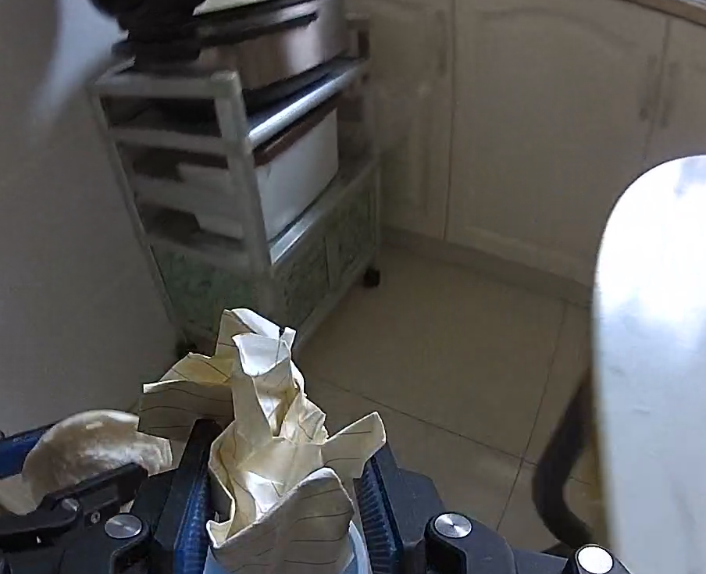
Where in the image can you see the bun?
(93, 445)

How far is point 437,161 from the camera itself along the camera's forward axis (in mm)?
1107

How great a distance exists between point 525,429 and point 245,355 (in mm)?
969

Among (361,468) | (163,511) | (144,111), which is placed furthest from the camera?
(144,111)

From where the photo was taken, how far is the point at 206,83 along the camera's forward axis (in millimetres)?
585

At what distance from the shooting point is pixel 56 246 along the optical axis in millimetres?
720

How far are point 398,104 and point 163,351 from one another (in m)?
0.80

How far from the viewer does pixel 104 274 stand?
0.84m

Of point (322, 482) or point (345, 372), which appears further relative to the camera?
point (345, 372)

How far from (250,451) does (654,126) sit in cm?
102.2

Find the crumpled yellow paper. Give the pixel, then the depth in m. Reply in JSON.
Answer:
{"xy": [272, 445], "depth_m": 0.101}

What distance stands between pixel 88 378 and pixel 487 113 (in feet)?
3.30

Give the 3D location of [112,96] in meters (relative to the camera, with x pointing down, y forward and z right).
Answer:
(-0.325, 0.686, -0.385)

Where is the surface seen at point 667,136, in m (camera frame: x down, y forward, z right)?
(-0.311, 0.802, 0.650)

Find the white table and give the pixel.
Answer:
(679, 359)

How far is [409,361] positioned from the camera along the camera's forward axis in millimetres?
1089

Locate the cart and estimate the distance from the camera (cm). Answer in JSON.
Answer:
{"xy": [241, 164], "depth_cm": 67.6}

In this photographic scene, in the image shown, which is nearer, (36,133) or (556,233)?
(36,133)

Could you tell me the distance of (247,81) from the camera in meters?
0.63

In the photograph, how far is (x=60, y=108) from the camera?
0.64 metres

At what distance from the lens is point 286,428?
0.10 m
